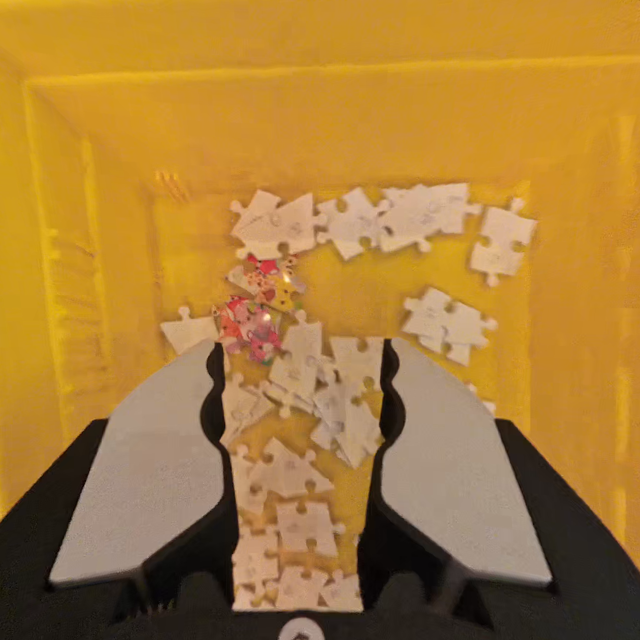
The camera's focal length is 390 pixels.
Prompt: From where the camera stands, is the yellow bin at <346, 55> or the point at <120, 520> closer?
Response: Going with the point at <120, 520>.

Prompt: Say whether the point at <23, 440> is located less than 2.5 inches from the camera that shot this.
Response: Nope.

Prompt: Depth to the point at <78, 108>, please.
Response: 5.2 inches from the camera.

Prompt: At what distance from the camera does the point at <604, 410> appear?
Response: About 6.3 inches from the camera.

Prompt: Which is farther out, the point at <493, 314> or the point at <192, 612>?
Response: The point at <493, 314> is further away.

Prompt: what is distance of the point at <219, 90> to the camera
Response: The camera is 5.1 inches from the point at <219, 90>.

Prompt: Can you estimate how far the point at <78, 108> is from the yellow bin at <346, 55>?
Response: Somewhere around 3.3 inches.

